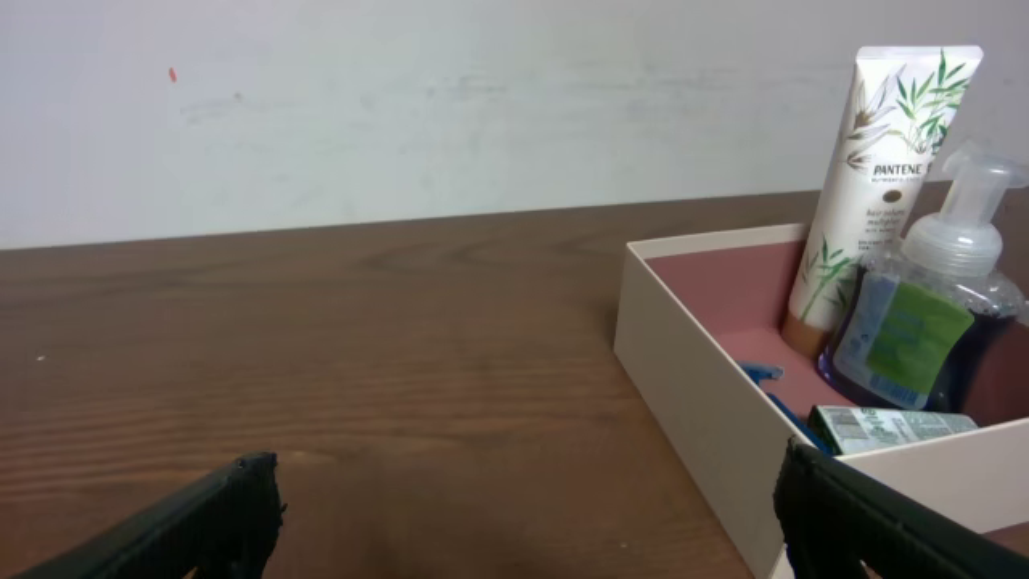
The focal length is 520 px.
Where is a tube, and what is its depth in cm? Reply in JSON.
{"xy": [909, 86], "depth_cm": 29.6}
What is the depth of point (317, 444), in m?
0.323
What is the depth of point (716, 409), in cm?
25.9
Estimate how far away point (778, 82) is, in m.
0.608
